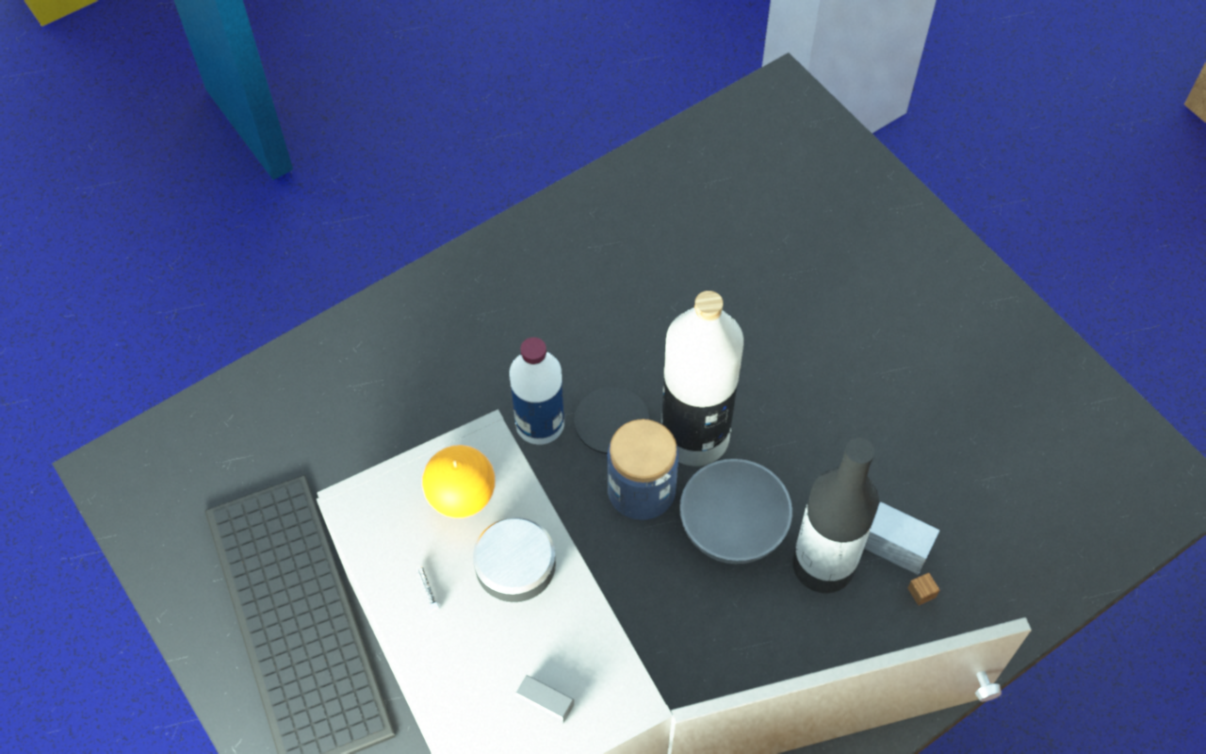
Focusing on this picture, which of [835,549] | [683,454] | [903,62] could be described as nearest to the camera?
[835,549]

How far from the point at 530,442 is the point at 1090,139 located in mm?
1809

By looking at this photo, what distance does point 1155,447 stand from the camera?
185.9 centimetres

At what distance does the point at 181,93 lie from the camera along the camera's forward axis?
321.6cm

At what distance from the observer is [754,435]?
1.87 metres

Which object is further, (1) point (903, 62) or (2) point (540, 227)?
(1) point (903, 62)

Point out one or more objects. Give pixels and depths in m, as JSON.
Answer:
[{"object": "can", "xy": [514, 560], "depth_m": 1.502}, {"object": "keyboard", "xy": [298, 623], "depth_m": 1.731}]

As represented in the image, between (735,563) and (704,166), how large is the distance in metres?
0.63

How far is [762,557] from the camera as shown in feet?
5.70

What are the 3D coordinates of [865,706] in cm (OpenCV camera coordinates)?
(28.5, 35.8, 158.6)

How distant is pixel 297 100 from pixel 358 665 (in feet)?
5.96

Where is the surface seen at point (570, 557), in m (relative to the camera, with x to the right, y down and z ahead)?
(-0.034, 0.191, 1.541)

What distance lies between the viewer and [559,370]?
69.53 inches

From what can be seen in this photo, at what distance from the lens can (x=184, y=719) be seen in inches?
98.65

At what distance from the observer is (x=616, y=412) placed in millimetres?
1884

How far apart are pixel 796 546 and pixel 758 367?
0.28 meters

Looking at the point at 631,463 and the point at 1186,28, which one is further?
the point at 1186,28

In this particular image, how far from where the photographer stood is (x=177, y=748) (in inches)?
97.65
